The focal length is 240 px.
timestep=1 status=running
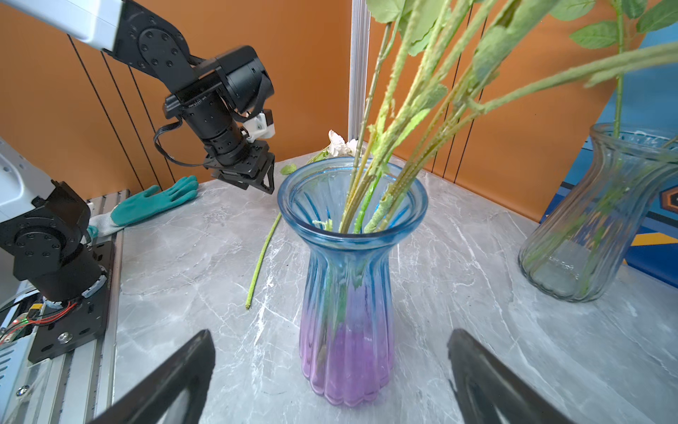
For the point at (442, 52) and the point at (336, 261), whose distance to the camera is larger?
The point at (336, 261)
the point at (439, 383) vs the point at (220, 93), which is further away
The point at (220, 93)
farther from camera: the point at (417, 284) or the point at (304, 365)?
The point at (417, 284)
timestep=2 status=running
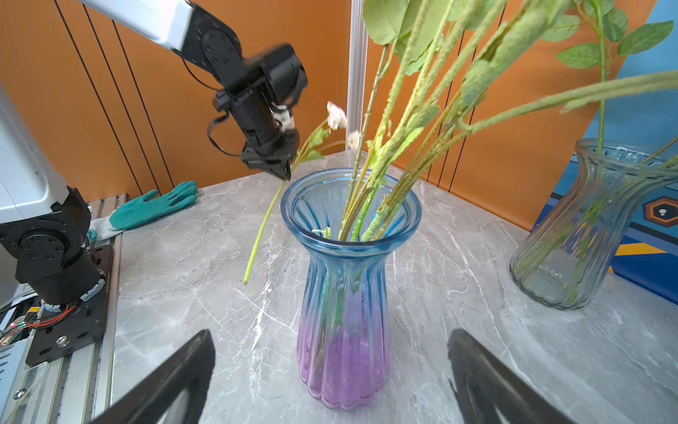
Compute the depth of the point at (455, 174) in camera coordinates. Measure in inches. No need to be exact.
26 inches
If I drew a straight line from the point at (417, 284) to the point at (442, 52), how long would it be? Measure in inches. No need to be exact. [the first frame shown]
13 inches
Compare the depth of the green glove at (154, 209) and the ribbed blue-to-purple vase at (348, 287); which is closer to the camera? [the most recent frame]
The ribbed blue-to-purple vase
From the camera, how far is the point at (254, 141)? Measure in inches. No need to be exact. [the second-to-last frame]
16 inches
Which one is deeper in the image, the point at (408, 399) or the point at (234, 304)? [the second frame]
The point at (234, 304)
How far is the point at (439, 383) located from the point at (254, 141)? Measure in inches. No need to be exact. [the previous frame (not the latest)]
16 inches
